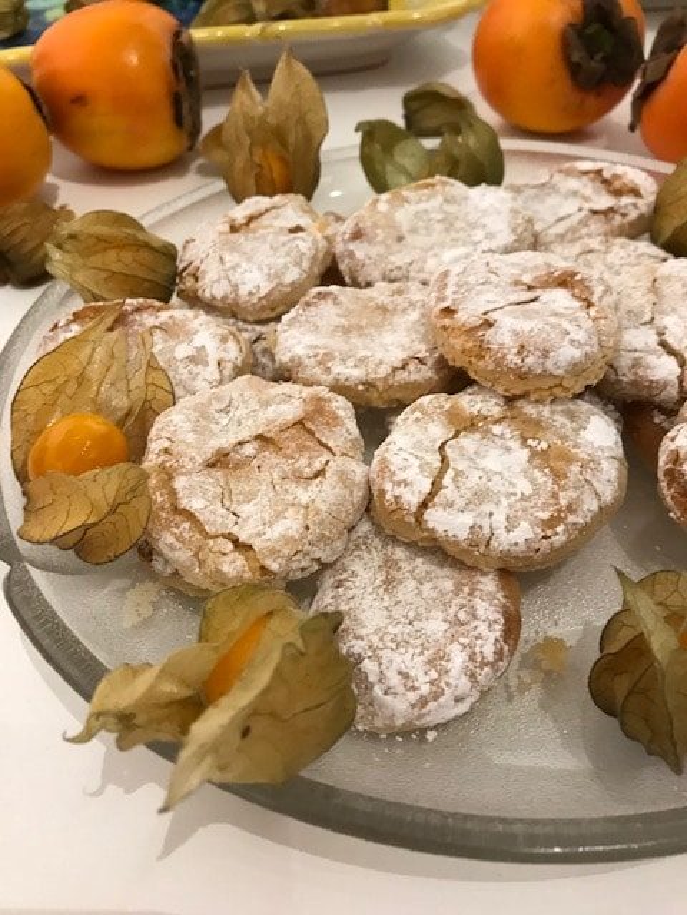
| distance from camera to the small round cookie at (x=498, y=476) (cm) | 28.7 |
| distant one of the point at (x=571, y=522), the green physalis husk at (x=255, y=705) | point at (x=571, y=522) |
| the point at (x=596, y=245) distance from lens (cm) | 34.3 |
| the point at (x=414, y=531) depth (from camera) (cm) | 28.3 |
